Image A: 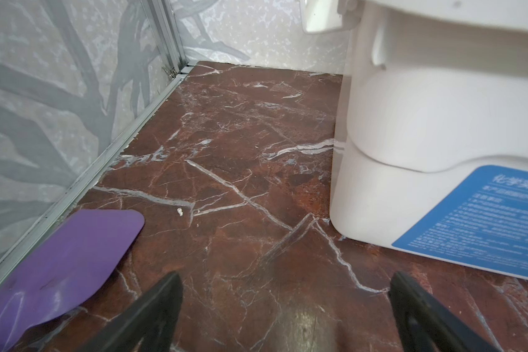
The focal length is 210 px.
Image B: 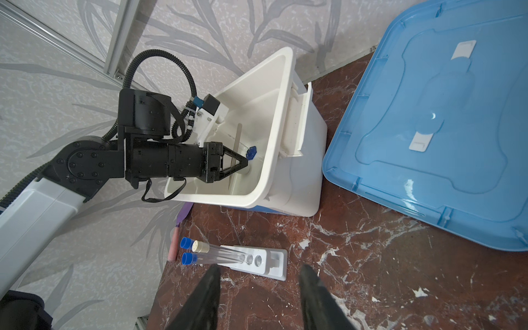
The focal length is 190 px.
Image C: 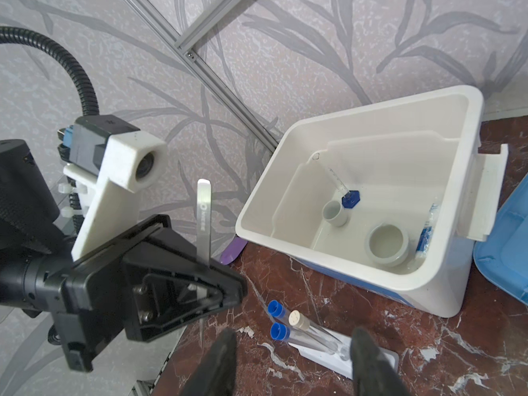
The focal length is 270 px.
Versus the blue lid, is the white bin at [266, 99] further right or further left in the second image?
left
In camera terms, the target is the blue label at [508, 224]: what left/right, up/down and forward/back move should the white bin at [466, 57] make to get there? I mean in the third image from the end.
right by 6.9 centimeters, down by 5.9 centimeters, forward by 5.3 centimeters
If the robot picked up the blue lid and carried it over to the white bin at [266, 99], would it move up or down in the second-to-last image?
up
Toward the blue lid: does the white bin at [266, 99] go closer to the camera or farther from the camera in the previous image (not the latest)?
closer
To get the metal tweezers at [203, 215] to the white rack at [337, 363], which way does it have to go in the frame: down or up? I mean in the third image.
down
